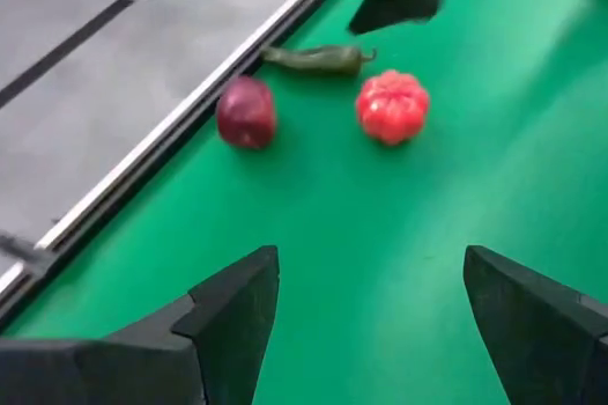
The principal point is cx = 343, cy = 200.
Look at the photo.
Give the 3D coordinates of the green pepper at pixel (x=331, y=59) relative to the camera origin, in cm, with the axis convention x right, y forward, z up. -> (-1.4, 44.9, 16.9)
